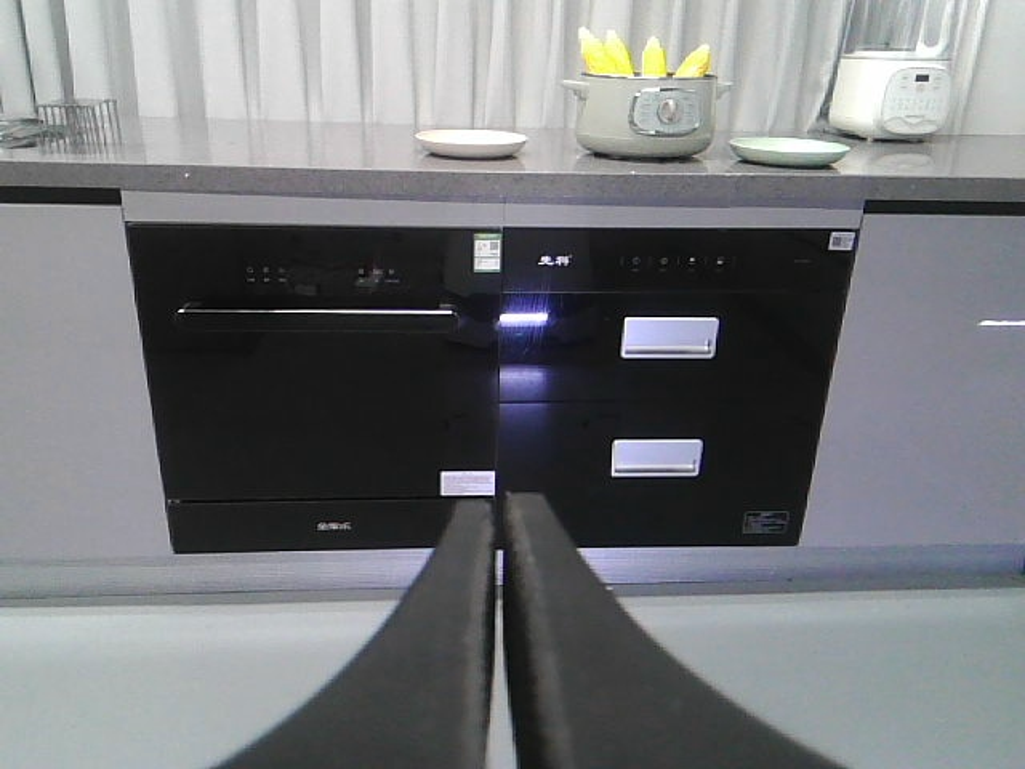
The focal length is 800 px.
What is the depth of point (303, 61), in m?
1.77
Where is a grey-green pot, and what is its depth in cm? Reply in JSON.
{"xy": [644, 117], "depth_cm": 129.7}
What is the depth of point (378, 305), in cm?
130.7
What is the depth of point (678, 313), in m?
1.35
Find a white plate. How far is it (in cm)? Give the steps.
Position in the image: (473, 143)
Endpoints: (416, 142), (524, 146)
Size in the image = √((524 − 416)² + (146 − 142)²) = 108 px
Physical size ≈ 18.0 cm
Distance from the camera = focal length × physical size / size in the image = 800 × 18.0 / 108 = 133.3 cm
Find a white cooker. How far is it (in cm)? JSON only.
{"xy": [889, 88], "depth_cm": 163.1}
